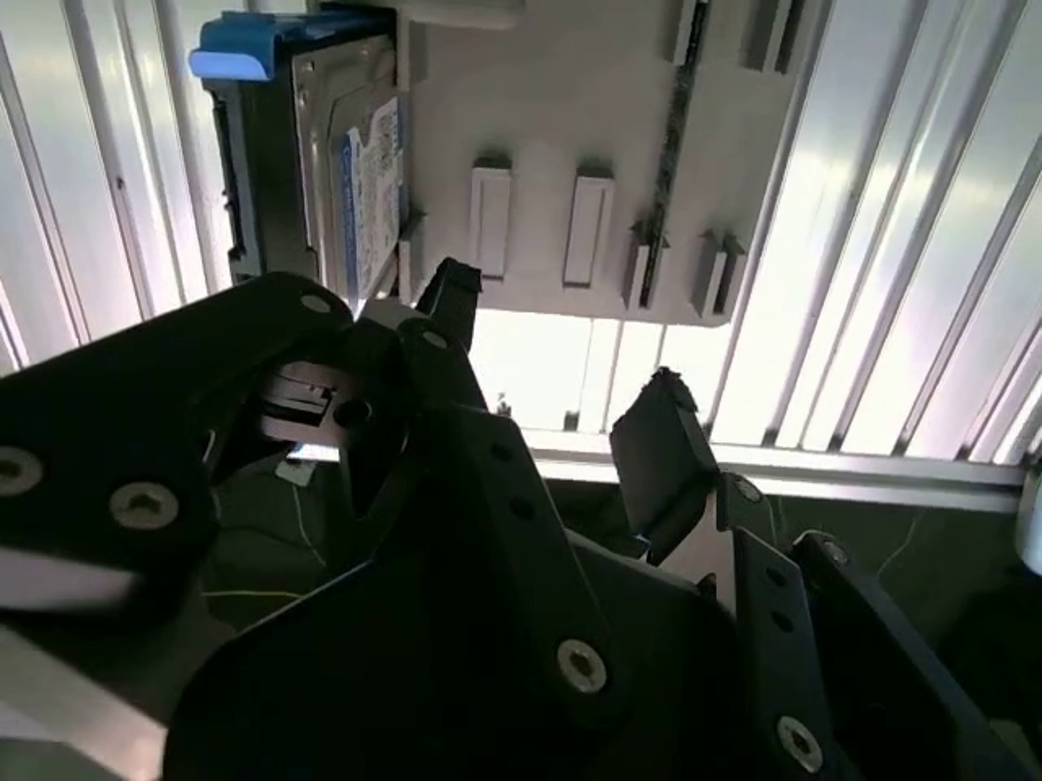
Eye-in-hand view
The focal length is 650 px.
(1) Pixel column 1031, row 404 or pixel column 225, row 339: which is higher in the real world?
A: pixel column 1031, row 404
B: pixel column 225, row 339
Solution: B
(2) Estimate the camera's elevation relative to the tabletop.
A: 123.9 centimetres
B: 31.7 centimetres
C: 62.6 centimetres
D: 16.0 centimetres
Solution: B
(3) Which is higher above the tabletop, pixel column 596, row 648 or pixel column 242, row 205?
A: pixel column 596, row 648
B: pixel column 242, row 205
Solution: A
